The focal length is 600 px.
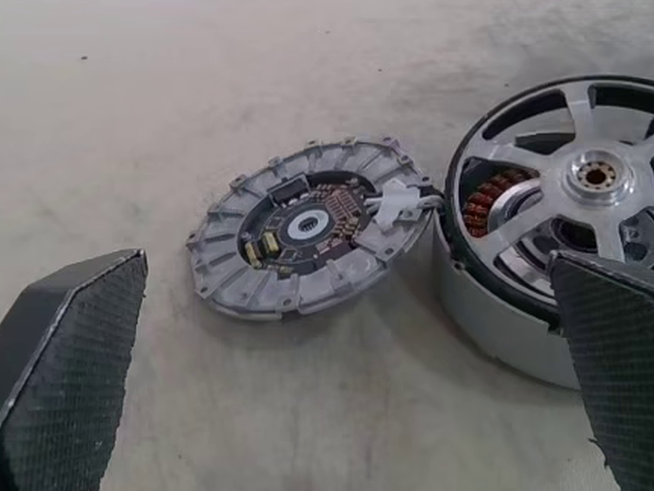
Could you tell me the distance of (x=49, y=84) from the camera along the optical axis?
314mm

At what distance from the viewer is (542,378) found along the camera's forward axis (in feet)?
0.546

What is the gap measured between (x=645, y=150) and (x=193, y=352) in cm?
14.2

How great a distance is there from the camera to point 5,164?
0.262 m

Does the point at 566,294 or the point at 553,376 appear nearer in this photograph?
the point at 566,294

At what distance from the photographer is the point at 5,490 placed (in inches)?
2.30

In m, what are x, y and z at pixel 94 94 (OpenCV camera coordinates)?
(-0.122, -0.079, 0.302)

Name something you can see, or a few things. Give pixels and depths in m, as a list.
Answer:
- motor housing [489, 317]: 0.165 m

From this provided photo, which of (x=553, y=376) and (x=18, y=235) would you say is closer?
(x=553, y=376)

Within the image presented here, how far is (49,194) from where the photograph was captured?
0.801 feet

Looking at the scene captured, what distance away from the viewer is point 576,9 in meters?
0.334

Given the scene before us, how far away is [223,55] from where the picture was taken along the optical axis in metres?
0.324

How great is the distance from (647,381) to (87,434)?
7.2 cm

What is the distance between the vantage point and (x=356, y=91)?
0.940 ft

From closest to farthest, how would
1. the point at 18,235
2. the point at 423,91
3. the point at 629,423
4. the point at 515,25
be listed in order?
the point at 629,423 → the point at 18,235 → the point at 423,91 → the point at 515,25

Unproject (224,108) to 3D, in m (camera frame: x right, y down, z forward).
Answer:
(-0.049, -0.066, 0.283)

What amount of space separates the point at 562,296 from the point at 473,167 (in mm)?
88

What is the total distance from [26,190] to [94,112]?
0.199ft
